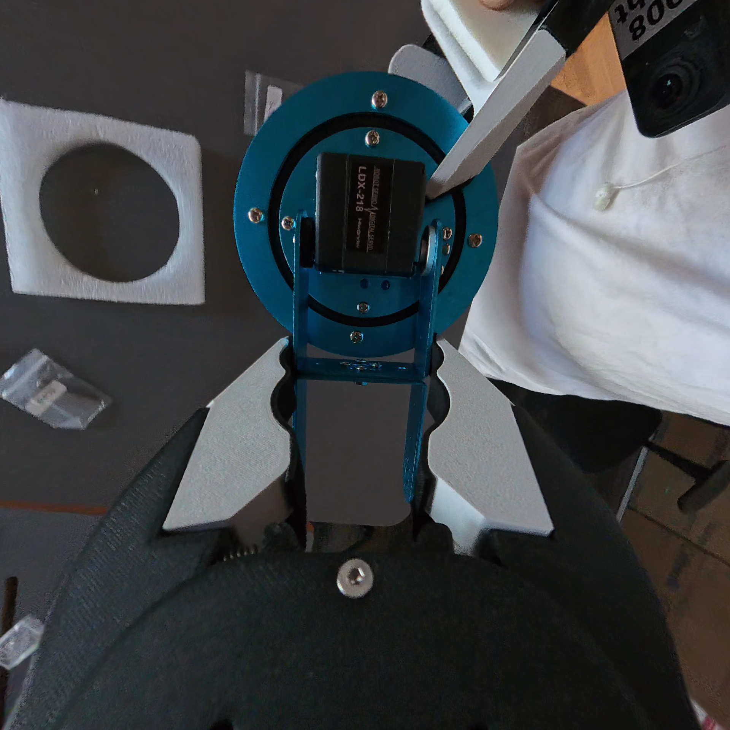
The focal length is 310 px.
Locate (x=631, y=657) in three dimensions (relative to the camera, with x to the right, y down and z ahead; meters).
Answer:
(0.039, 0.043, 0.045)

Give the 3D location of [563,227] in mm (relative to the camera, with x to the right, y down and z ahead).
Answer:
(163, -113, 252)

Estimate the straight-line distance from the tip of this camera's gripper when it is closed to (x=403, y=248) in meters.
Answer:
0.05

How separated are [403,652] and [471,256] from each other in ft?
0.47

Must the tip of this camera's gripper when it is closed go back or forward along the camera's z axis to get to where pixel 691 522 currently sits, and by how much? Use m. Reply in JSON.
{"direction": "forward", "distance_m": 1.576}

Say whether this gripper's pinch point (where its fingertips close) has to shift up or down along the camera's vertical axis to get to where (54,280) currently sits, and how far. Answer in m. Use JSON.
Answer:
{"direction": "up", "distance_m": 0.044}

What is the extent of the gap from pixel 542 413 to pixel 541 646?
1669 mm

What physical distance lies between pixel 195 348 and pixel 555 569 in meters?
0.27

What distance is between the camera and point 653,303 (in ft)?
0.72

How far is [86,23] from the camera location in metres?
0.20

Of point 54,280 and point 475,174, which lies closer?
point 475,174

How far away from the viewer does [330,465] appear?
0.30 metres

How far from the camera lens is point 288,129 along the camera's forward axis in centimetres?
12.6

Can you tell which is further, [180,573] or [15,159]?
[15,159]

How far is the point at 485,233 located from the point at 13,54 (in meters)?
0.32

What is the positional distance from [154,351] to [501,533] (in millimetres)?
273

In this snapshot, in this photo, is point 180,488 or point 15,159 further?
point 15,159

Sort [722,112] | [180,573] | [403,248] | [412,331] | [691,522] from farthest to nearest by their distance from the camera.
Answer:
[691,522] > [722,112] > [412,331] > [403,248] > [180,573]

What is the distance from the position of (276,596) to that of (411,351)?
0.25m

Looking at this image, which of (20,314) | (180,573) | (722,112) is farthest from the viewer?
(20,314)

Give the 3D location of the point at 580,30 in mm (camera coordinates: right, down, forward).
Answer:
(76, -118, 108)

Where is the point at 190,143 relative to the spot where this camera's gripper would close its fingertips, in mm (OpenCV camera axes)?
(-122, -141, 62)

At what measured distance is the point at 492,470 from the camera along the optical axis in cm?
7.2

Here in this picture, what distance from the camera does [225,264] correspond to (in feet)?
0.80

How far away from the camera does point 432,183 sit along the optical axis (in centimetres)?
12.6

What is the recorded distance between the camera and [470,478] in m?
0.07

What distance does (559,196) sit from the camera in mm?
260
